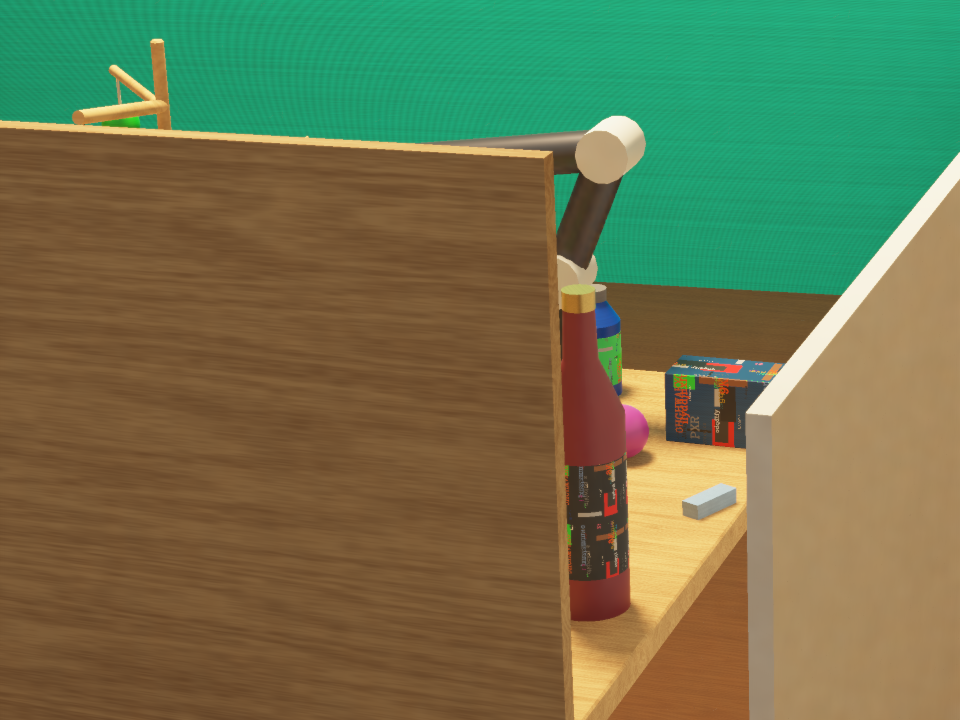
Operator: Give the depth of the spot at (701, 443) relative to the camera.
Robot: Around 2.72 m.
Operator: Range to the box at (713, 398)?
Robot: Approximately 2.70 m.
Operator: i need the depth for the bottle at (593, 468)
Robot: It's about 2.27 m away.
